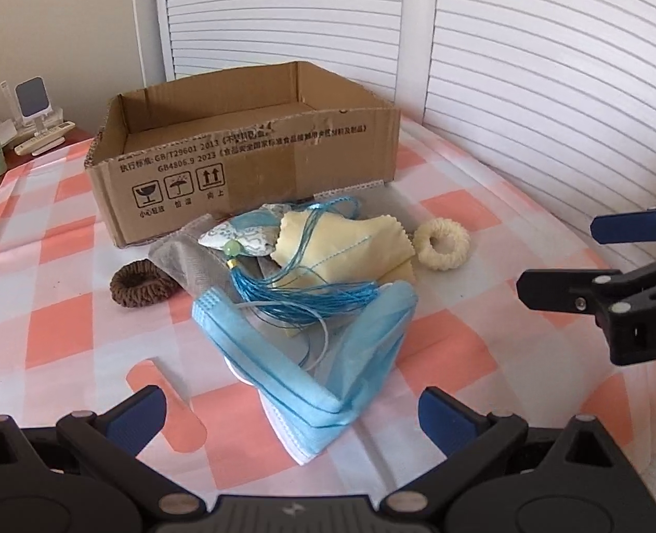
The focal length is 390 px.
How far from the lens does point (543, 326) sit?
0.752 feet

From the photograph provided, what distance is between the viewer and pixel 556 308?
147 mm

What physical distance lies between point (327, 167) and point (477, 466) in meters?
0.277

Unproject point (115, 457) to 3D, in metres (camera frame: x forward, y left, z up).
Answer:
(0.065, 0.044, -0.039)

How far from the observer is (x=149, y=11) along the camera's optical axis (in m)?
0.825

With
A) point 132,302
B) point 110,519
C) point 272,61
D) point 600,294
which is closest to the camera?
point 110,519

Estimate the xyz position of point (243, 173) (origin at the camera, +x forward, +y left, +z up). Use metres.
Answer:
(0.285, 0.064, 0.072)

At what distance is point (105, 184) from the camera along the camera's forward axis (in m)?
0.239

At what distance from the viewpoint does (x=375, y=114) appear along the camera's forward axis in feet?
0.985

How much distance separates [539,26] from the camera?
13.75 inches

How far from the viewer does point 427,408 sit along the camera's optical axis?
0.127 meters

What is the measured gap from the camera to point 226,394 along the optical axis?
19.2cm

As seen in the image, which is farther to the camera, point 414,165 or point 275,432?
point 414,165

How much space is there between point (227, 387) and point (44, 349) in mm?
136

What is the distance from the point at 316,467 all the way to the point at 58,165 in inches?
19.02

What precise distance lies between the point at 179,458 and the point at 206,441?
1.7 centimetres

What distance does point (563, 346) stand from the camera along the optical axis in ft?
0.709

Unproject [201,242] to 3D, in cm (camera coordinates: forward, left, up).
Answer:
(23.1, 7.7, 1.6)

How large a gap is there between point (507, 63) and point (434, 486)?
1.651 ft

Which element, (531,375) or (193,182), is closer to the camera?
(531,375)

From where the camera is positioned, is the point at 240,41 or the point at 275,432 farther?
the point at 240,41

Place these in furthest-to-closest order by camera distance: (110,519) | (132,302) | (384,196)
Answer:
(384,196)
(132,302)
(110,519)

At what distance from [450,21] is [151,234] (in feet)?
1.484
